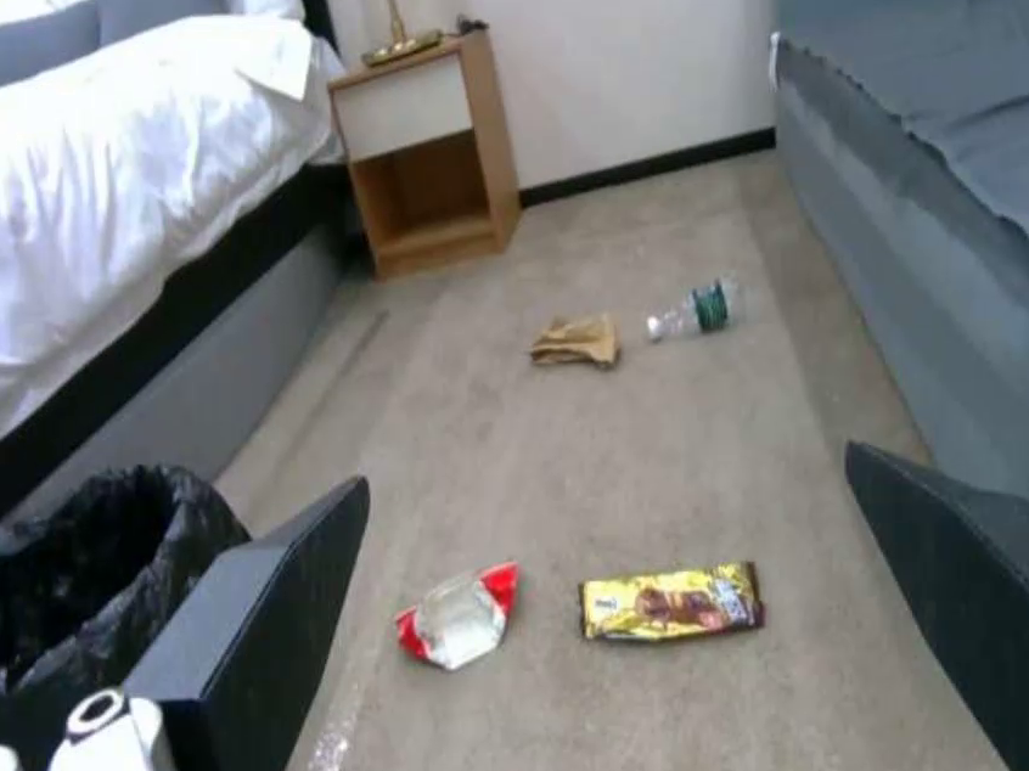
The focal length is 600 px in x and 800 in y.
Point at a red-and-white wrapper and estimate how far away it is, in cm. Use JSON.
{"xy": [459, 615], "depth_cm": 71.4}
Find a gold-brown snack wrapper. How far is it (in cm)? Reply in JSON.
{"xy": [672, 602], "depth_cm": 68.3}
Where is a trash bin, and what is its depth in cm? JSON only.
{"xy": [77, 574], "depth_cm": 61.7}
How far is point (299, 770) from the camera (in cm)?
65.7
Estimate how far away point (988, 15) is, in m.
0.978
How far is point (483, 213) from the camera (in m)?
1.808
